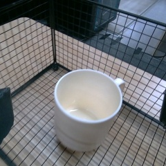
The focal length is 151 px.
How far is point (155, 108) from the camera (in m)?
0.29
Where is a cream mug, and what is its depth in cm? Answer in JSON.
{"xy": [87, 106], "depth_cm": 25.9}
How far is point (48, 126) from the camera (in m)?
0.26
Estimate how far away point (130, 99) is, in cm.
29.8
